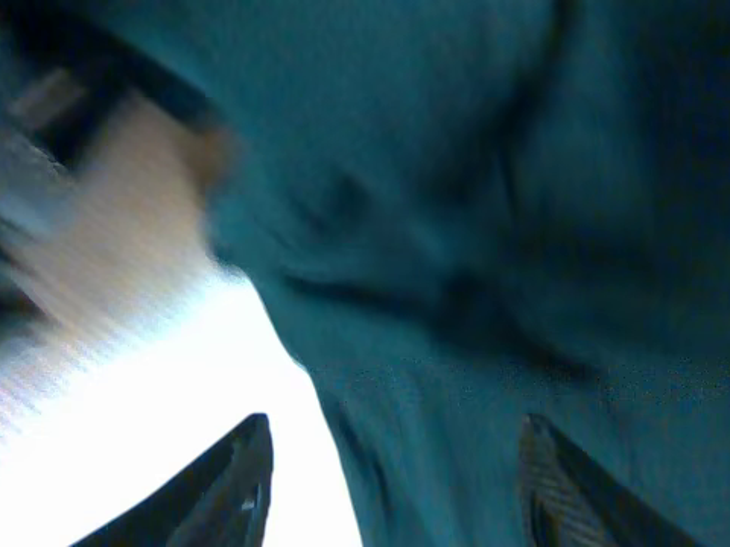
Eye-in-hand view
- Are the camera and point [35, 490] separated by more than 30 cm?
- Nope
- how far away is point [268, 306] from the camera in this shot
Reply in plain English.
- It's 20.0 cm away.
- Find the depth of point [204, 230]. Reply in plain English.
- Looks like 20.2 cm.
- How far away from the viewer does point [58, 415] sit? Reply in plain English.
- Roughly 20.7 cm.
- Please estimate how far point [35, 490] lies from point [204, 230]. Reply in plain English.
- approx 12.6 cm
- Compute the depth of point [61, 252] in camera coordinates. Reply in plain English.
- Point [61, 252] sits about 20.7 cm away.
- Measure the straight-line distance from point [58, 415] to point [32, 365]. Reply in plain English.
- My estimate is 2.3 cm.
